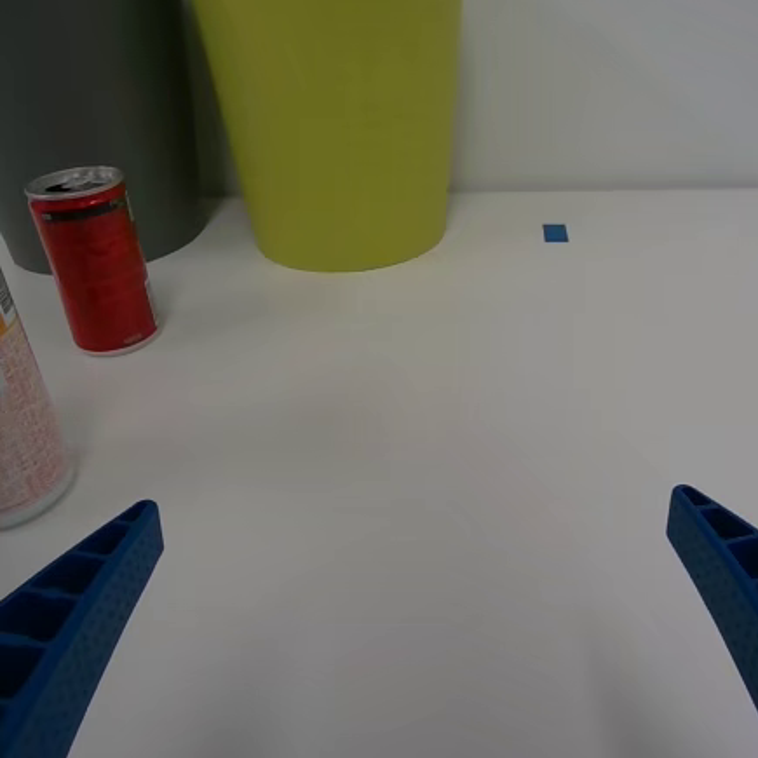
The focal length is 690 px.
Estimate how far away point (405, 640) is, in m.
0.24
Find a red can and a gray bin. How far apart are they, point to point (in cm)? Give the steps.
Red can: at (91, 260), depth ~ 39.0 cm
Gray bin: at (87, 87), depth ~ 45.6 cm
Offset across the image ~ 12.6 cm
Depth offset = 45.6 - 39.0 = 6.6 cm
Straight-line distance = sqrt(offset across the image**2 + depth offset**2) = sqrt(12.6**2 + 6.6**2) = 14.2 cm
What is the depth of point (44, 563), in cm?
28.0
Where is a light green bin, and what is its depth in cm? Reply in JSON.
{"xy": [331, 87], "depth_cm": 43.8}
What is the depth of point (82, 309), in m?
0.40
